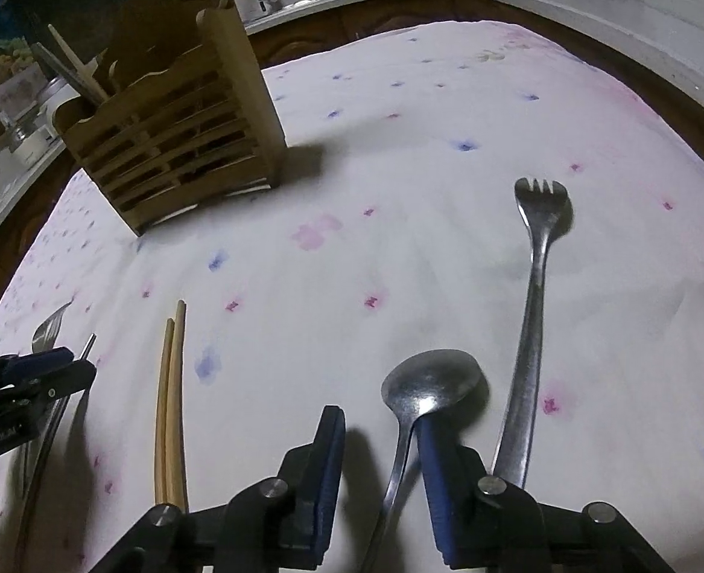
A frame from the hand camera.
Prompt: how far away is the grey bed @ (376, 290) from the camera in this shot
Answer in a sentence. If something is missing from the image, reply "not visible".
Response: not visible

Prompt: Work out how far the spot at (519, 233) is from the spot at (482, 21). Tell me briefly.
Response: Approximately 17.7 inches.

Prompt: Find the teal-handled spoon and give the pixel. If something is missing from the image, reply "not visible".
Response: not visible

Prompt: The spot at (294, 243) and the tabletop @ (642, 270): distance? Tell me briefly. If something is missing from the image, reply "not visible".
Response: 7.0 inches

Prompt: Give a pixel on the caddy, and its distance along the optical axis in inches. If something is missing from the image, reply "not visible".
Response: (177, 119), 8.3 inches

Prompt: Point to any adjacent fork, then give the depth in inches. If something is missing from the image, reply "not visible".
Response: (530, 330), 5.2 inches

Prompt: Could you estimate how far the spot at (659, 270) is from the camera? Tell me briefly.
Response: 5.0 inches.

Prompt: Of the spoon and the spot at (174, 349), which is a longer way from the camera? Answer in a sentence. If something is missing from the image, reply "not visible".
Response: I think the spot at (174, 349).

